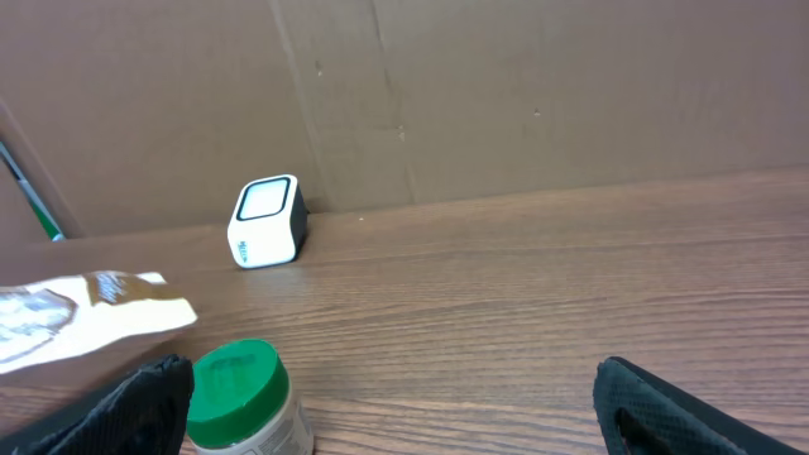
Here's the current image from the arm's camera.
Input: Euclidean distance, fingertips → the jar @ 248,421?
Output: The jar @ 248,421 sits 0.183m from the gripper's fingertips.
